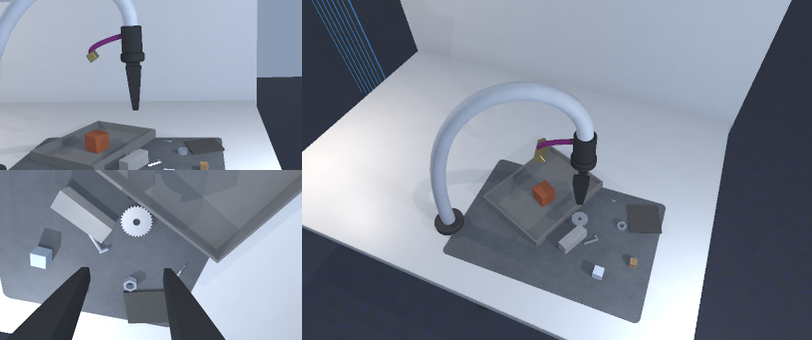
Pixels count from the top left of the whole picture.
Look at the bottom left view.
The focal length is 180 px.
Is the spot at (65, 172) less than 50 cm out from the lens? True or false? True
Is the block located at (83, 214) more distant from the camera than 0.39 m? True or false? False
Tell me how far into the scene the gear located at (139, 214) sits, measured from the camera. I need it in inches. About 11.2 in
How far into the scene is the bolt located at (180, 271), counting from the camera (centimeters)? About 34.8 cm
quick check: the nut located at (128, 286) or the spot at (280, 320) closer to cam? The nut located at (128, 286)
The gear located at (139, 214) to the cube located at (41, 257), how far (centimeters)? About 18.6 cm
